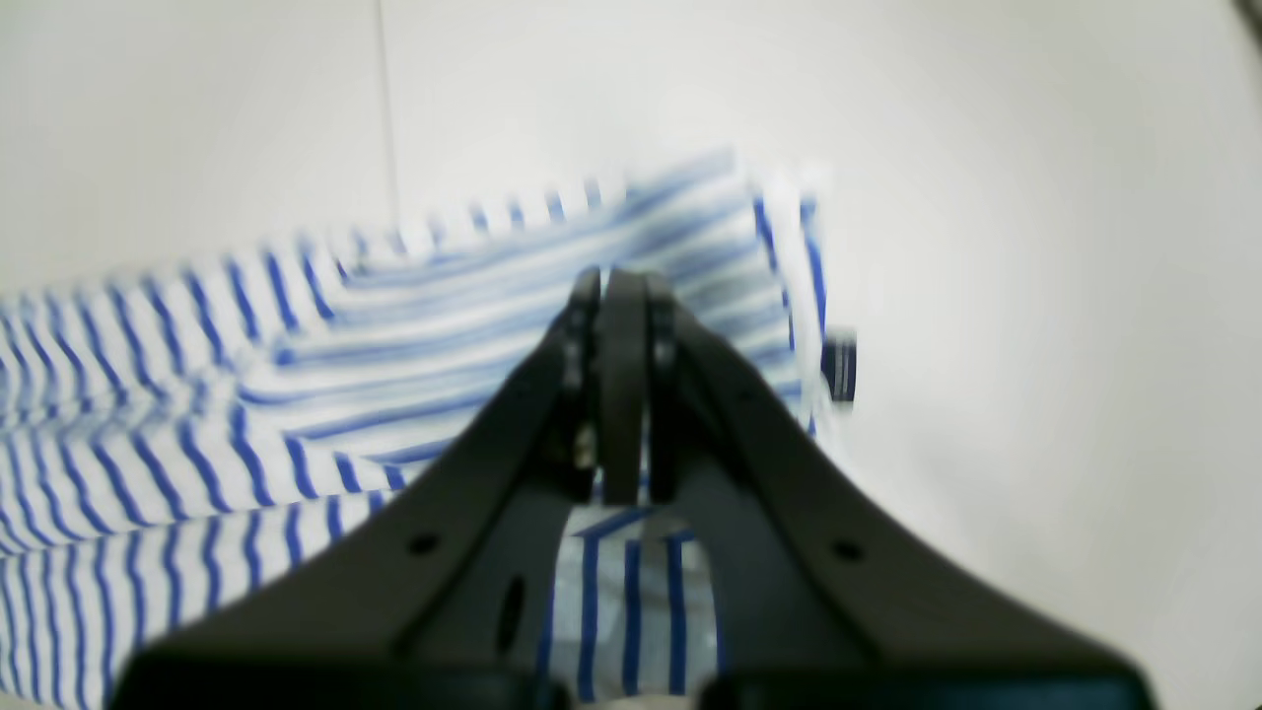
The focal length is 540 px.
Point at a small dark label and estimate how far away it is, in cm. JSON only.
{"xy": [837, 368], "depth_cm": 22.8}
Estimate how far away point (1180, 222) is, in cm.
22.9
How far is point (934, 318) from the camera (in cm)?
22.9
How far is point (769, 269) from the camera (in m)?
0.231
